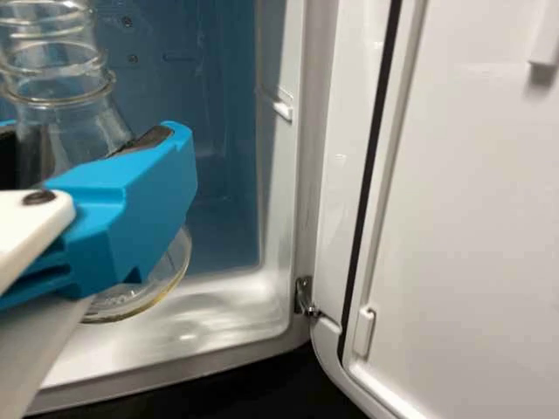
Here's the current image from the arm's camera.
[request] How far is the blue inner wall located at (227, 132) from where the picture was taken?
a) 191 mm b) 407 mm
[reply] b
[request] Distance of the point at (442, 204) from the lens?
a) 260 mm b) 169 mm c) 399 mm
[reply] b
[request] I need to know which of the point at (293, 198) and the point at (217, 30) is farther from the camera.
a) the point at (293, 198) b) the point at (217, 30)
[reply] b
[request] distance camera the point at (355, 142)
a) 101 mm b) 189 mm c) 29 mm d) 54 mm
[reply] b
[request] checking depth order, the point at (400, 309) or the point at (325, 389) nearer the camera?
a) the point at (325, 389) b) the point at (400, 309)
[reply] b
